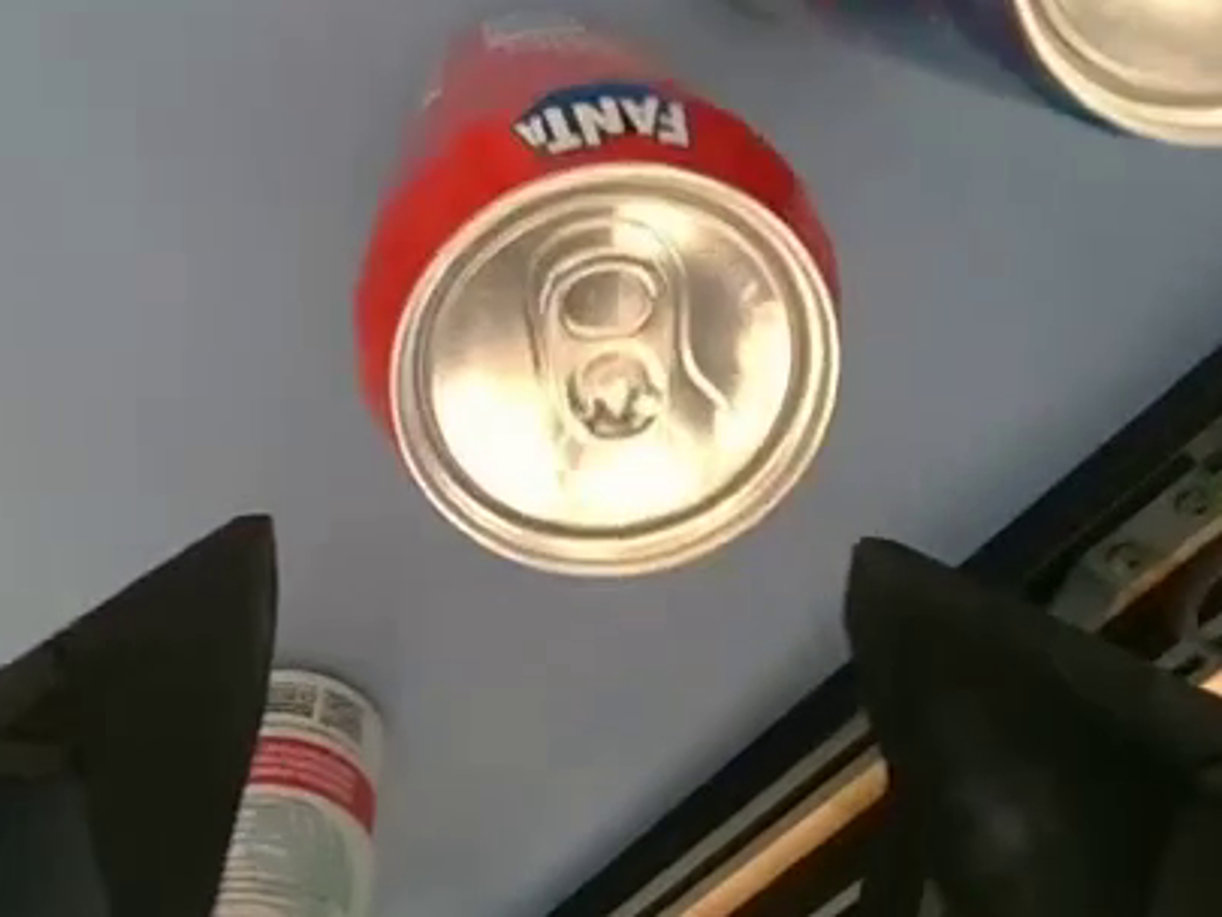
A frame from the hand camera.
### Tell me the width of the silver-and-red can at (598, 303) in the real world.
Best guess: 5.8 centimeters.

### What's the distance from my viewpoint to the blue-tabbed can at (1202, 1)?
It's roughly 8.9 centimeters from the lens.

